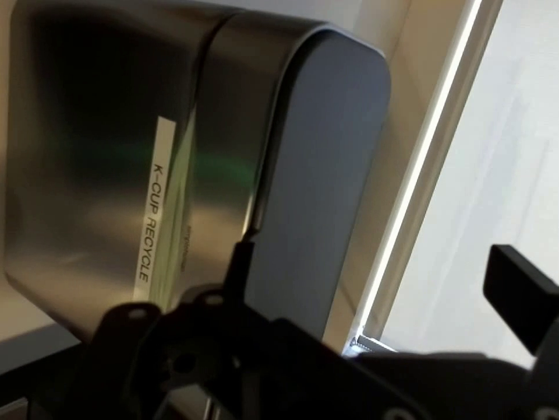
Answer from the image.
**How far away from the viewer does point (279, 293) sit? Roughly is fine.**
It's roughly 237 mm from the lens.

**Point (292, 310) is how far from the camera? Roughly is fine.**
I'd say 261 mm.

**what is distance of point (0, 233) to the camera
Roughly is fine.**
It's roughly 321 mm from the lens.

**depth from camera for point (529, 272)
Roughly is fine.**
About 131 mm.

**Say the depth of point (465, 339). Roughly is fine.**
Approximately 857 mm.

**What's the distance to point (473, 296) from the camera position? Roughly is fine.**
Estimated at 844 mm.

